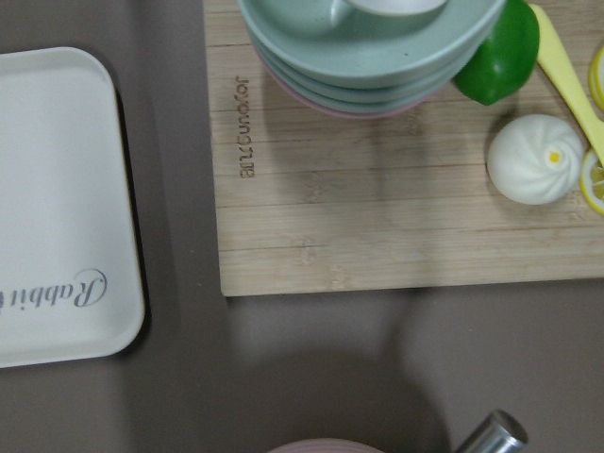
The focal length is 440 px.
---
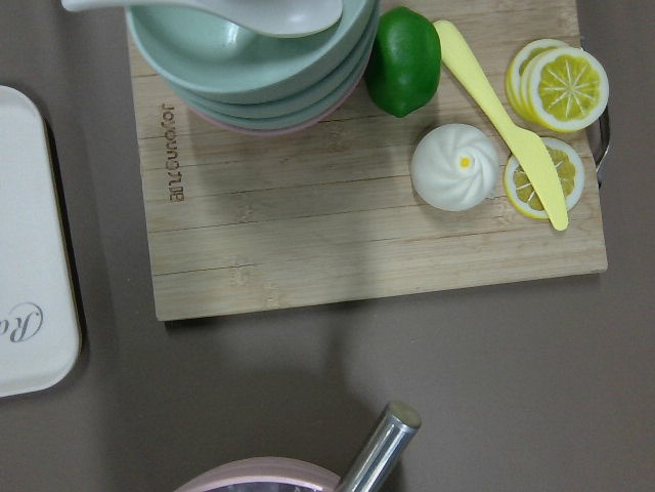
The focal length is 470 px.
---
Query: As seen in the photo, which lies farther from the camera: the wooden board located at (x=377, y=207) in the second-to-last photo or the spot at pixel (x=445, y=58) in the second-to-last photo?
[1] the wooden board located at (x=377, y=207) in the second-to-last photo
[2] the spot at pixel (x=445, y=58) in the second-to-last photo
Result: 1
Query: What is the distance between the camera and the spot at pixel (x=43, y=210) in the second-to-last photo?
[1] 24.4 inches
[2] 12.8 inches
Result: 2
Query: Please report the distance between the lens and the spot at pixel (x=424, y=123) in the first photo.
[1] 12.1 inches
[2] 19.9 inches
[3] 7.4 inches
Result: 1
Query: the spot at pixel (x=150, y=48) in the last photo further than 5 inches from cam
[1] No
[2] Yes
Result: 2
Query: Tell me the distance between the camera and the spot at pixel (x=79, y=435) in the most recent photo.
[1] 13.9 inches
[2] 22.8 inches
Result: 1
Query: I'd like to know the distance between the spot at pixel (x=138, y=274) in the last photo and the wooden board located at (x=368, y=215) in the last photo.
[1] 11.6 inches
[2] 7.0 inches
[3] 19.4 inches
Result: 2
